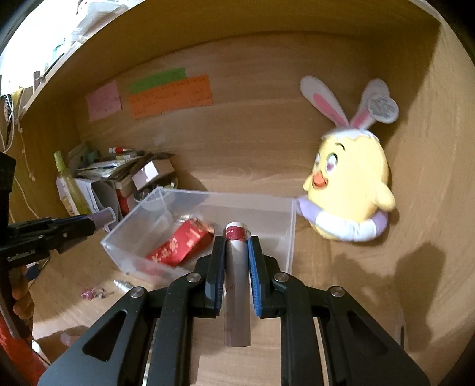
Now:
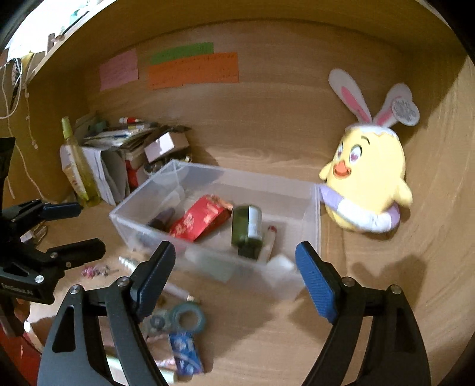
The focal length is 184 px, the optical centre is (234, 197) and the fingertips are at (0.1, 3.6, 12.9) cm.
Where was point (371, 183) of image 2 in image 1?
[349, 191]
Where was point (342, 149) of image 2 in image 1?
[319, 159]
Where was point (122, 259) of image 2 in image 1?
[116, 282]
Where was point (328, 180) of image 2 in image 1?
[309, 192]
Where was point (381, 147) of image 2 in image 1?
[357, 151]
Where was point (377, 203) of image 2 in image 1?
[358, 211]
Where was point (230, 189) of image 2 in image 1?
[215, 211]
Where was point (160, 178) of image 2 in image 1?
[148, 205]
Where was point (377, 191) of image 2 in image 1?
[356, 198]
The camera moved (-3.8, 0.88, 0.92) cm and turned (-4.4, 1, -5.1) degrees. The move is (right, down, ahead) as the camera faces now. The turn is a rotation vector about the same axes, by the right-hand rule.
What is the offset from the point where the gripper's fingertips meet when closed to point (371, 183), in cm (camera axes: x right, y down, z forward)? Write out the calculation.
Match in image 1: (349, 191)
Lens distortion: too large to triangulate
Depth by eye ≈ 19.7 cm
Right of the camera ≈ 18.5 cm
Down from the camera ≈ -1.9 cm
Offset = (right, down, depth) - fingertips = (18.5, -1.9, 19.7) - (0.1, 3.6, 12.9) = (18.4, -5.5, 6.8) cm
Is that point where the fingertips would close? no
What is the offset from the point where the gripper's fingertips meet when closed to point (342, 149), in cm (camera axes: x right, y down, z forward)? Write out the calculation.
Match in image 1: (319, 159)
Lens distortion: too large to triangulate
Depth by eye ≈ 24.9 cm
Right of the camera ≈ 17.2 cm
Down from the camera ≈ -7.7 cm
Offset = (right, down, depth) - fingertips = (17.2, -7.7, 24.9) - (0.1, 3.6, 12.9) = (17.1, -11.3, 12.0) cm
Is that point where the fingertips would close? no
